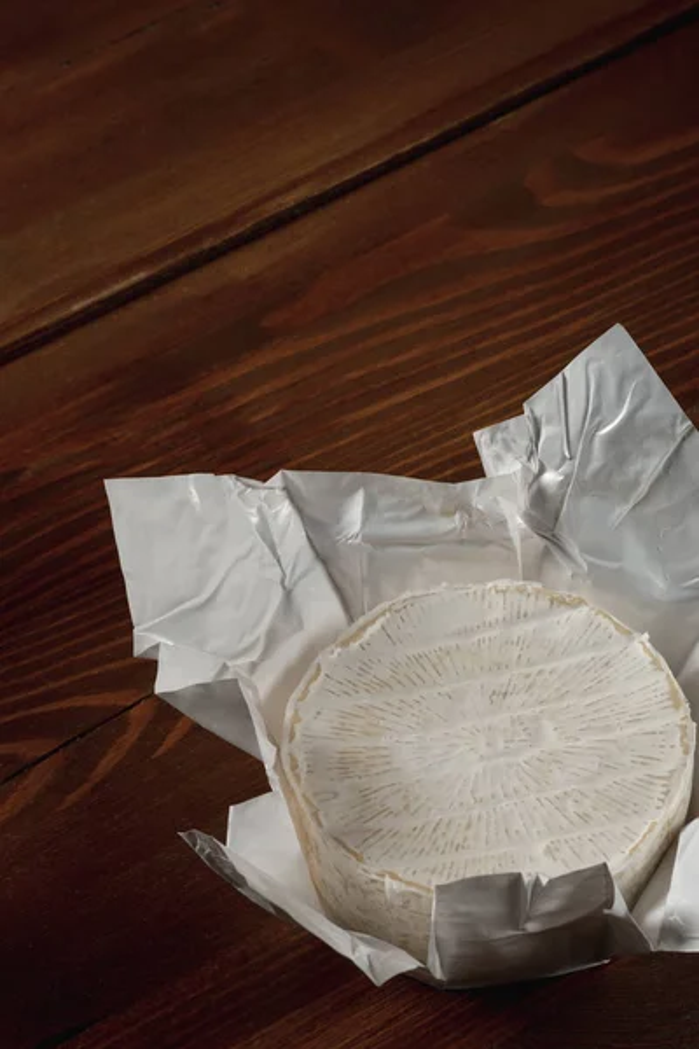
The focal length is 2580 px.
nearer to lens (the camembert cheese / the surface at (x=657, y=219)) - the camembert cheese
measured depth of the surface at (x=378, y=39) - 37 inches
depth to the surface at (x=526, y=742) - 27 inches
dist the surface at (x=556, y=497) to the camembert cheese @ (x=481, y=750) - 4 inches
the surface at (x=657, y=219) distance from the surface at (x=526, y=742) - 9 inches
depth reading for the surface at (x=556, y=497) - 29 inches
